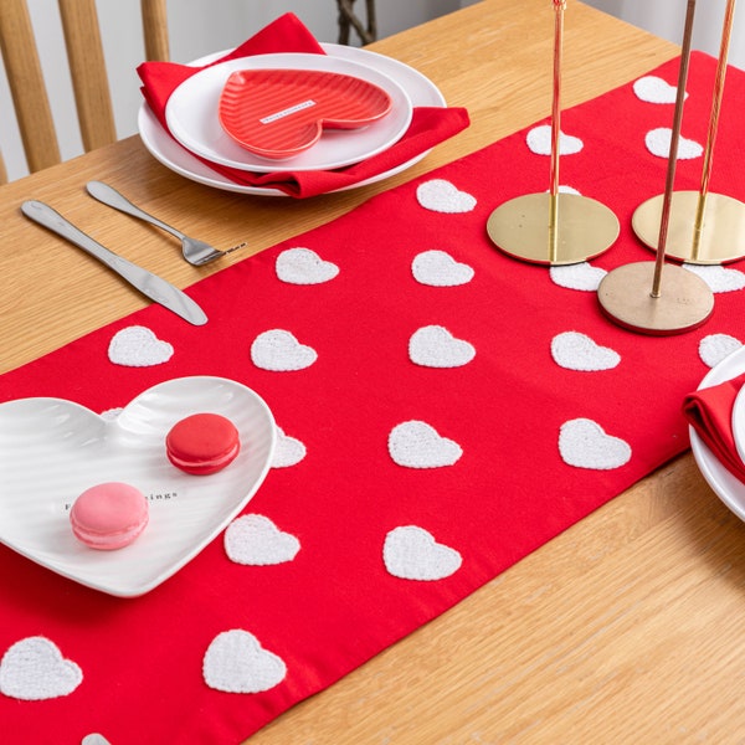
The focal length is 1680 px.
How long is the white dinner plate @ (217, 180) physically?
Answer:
0.25 m
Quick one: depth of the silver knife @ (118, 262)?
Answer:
1.34 m
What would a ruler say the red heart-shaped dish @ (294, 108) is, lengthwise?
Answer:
0.15 m
